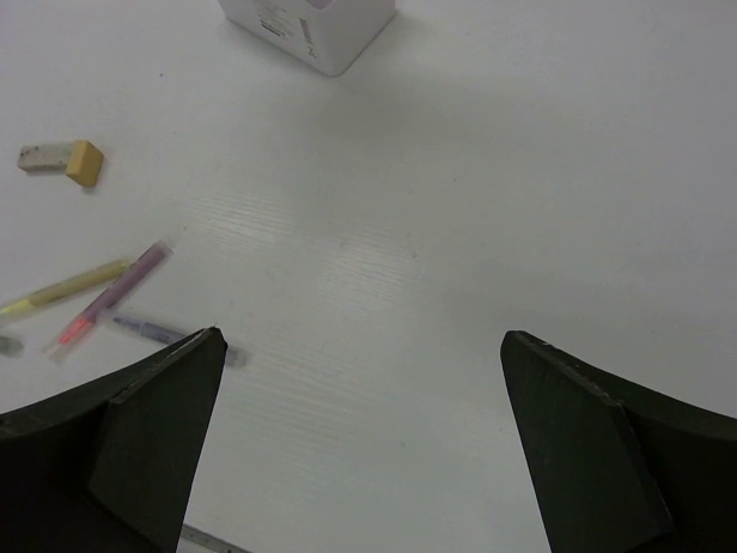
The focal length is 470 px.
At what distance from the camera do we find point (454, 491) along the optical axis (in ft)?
0.960

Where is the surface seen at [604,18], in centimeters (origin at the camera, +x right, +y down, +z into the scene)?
(19.7, -21.5, 39.2)

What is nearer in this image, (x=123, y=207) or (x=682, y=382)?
(x=682, y=382)

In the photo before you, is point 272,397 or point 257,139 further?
point 257,139

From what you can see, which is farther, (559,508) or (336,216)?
(336,216)

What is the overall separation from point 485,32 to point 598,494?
1.320 ft

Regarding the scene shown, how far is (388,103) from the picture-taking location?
1.270 ft

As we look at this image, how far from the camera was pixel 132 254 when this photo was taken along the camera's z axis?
0.368 m

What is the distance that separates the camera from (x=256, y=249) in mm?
358

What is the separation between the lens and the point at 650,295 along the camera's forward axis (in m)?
0.318

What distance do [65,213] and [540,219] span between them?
14.99 inches

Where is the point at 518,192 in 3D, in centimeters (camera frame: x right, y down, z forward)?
(11.1, -6.3, 35.1)

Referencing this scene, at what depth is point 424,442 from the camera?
0.303 metres

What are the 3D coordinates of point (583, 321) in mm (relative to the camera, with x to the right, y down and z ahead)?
(144, 30, 317)

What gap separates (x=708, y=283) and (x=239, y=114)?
376 mm

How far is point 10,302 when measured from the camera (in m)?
0.366

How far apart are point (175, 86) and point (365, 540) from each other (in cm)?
39.6

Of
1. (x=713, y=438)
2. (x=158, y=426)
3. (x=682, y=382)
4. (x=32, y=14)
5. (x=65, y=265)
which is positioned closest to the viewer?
(x=713, y=438)

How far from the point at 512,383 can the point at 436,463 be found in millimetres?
181

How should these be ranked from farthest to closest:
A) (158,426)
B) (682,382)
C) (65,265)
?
(65,265) → (682,382) → (158,426)

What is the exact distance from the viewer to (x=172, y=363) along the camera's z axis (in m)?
0.112

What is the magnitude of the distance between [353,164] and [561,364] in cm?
29.0

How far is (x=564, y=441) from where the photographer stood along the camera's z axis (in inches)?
4.09
